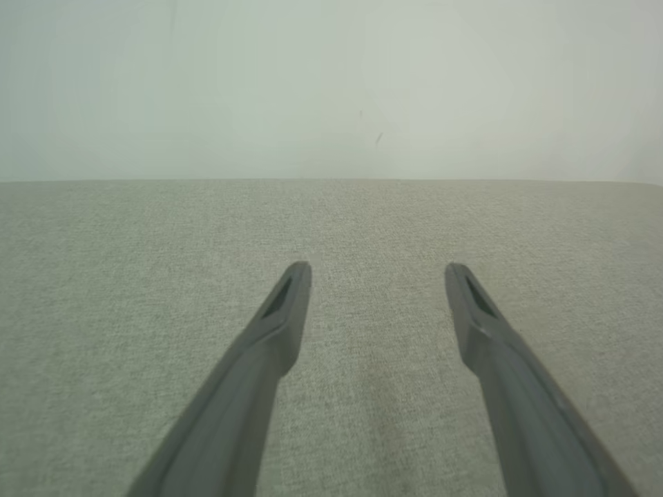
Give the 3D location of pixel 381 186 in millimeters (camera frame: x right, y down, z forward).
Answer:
(54, -67, 357)

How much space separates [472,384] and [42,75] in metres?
0.552

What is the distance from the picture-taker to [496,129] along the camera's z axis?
1.811 feet

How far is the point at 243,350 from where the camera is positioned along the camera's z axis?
7.6 centimetres

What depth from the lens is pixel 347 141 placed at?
0.520 meters

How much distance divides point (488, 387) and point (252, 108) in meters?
0.481

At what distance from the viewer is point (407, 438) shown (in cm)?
13.1

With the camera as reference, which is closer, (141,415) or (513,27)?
(141,415)

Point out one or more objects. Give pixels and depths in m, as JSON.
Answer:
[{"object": "pale wall", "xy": [365, 90], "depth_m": 0.484}]

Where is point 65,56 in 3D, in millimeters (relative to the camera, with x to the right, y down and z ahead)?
(-307, -223, 407)

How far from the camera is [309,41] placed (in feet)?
1.446

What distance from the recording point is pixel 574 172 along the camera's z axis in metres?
0.632

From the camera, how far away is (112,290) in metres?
0.190

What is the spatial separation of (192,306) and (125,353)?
3.7 centimetres

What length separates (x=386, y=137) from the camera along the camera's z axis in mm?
528

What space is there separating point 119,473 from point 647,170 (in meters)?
0.981

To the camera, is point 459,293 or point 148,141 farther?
point 148,141

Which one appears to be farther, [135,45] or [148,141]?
[148,141]
